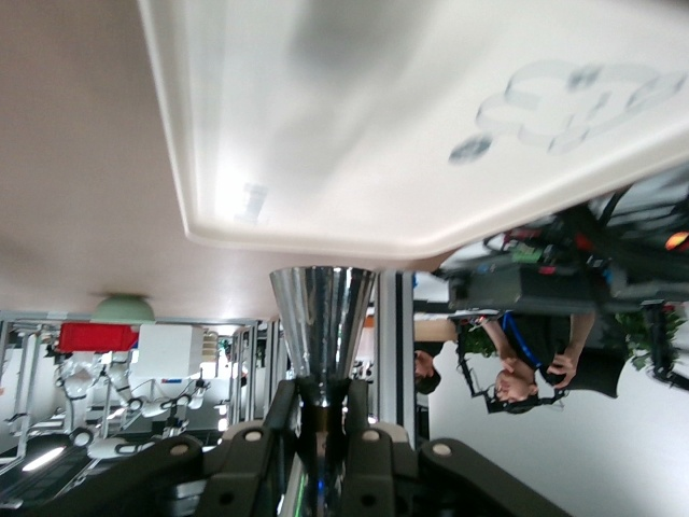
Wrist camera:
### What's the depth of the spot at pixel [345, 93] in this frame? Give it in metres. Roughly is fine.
Approx. 0.16m

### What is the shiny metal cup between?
The gripper's black fingers

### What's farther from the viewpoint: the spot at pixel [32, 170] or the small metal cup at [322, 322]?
The spot at pixel [32, 170]

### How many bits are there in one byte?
Eight bits

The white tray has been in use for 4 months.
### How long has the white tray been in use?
4 months

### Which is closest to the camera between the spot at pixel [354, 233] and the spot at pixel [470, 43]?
The spot at pixel [470, 43]

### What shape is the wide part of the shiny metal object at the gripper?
Like a cone

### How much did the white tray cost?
I can't tell the tray's price from the photo.

